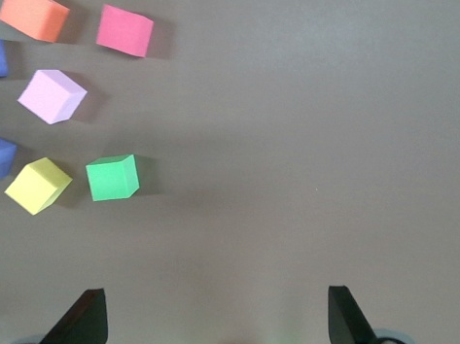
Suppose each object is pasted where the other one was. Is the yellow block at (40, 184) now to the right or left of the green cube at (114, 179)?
Right
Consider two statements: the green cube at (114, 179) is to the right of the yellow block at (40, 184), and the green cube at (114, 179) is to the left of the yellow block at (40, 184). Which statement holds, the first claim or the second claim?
The first claim
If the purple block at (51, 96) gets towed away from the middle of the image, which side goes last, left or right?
Right
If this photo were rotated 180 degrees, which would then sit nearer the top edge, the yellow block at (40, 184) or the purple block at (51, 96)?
The yellow block
